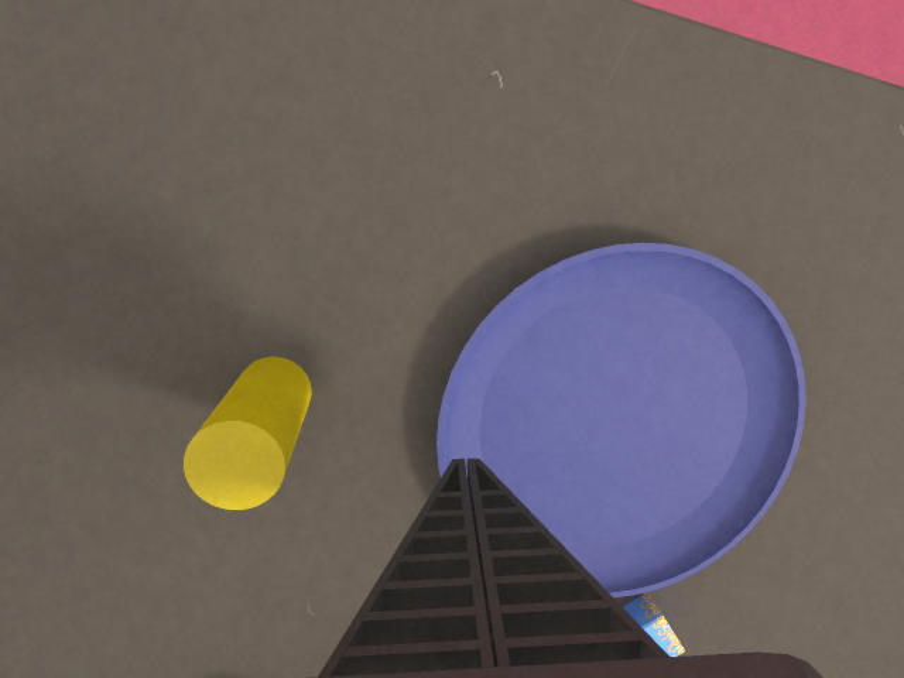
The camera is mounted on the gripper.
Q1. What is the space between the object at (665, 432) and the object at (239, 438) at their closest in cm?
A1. 4.8 cm.

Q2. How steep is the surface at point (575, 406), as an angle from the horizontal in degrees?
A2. 0°.

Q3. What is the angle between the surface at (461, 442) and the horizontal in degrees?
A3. 25°.

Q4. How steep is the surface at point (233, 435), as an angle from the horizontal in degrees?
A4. 0°.

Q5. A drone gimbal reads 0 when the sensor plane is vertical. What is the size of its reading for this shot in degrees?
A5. 74°.

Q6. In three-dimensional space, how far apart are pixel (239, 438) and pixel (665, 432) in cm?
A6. 16.6 cm.

